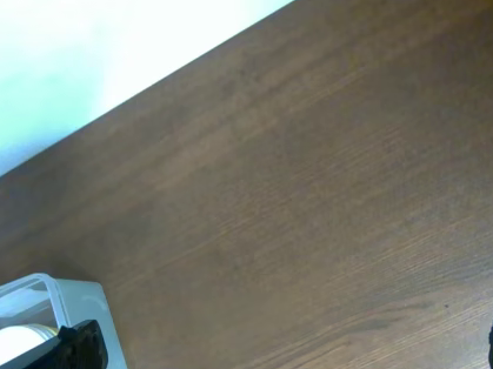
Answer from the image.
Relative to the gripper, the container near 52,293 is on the left.
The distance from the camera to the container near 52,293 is 0.397 metres.
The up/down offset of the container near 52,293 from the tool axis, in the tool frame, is 0.181 metres down.
